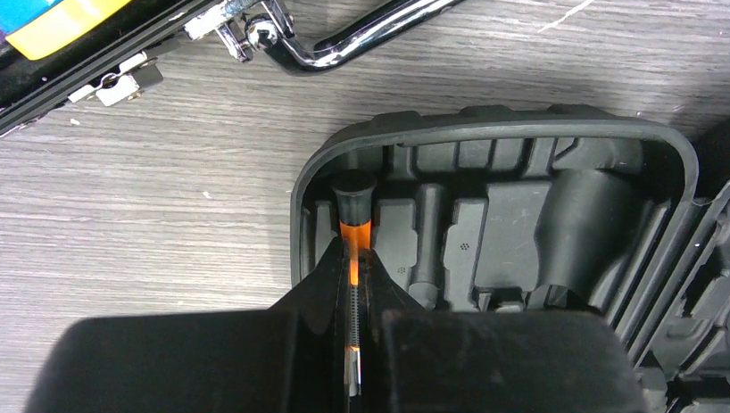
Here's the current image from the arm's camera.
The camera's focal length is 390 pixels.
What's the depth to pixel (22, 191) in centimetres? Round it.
Looks like 17cm.

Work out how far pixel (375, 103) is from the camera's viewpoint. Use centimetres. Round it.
About 15cm from the camera.

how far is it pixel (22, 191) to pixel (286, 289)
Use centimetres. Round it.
Best guess: 12cm.

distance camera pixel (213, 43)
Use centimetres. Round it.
The depth is 13cm.

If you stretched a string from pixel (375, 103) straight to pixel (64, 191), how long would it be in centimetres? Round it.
They're about 14cm apart.

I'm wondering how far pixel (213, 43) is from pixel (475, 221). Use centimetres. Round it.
It comes to 12cm.

